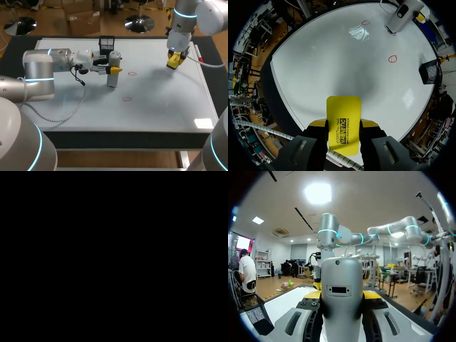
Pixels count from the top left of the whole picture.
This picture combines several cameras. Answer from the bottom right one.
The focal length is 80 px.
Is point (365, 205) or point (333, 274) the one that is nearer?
point (333, 274)

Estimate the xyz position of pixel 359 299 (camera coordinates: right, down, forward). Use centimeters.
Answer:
(1.8, 4.7, 7.6)

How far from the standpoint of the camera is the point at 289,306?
0.700 feet

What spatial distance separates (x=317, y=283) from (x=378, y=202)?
2349 millimetres

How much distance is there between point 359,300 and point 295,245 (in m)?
6.308

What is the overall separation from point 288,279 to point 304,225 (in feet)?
9.712

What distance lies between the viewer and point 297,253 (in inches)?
195.82

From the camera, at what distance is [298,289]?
0.453 m

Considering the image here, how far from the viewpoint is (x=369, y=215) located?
2236mm

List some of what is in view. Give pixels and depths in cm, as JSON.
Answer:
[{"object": "probe", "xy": [342, 295], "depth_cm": 7.0}]

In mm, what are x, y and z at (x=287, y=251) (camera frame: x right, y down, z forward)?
(-4518, -631, 4785)

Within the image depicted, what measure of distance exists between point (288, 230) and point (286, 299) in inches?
157.99

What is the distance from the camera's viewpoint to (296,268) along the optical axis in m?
4.346

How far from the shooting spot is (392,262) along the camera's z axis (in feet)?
13.696

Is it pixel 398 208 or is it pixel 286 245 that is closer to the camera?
pixel 398 208

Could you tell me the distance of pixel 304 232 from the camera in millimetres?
3433

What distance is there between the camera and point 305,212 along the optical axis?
76.50 inches

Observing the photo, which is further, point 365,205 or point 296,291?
point 365,205
